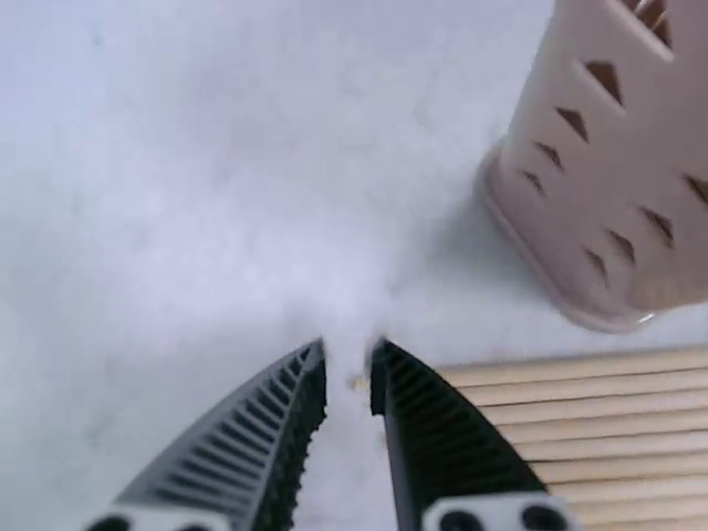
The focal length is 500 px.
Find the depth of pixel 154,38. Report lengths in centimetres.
17.8

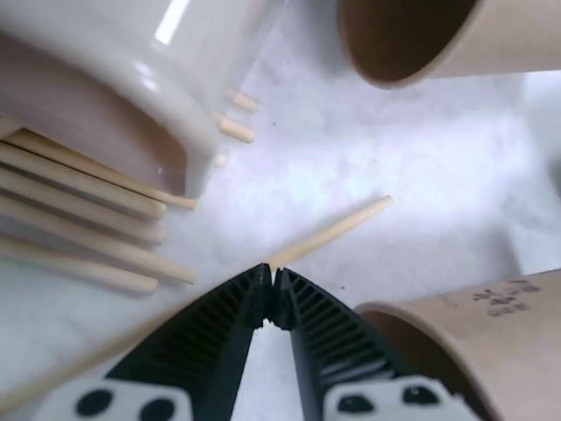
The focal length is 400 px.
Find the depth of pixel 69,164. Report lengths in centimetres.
12.6

